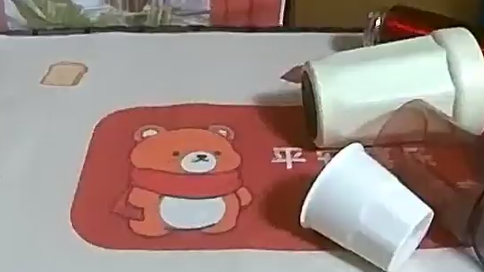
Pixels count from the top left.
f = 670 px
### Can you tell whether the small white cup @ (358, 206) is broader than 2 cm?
Yep

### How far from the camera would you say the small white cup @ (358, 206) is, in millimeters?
392 mm

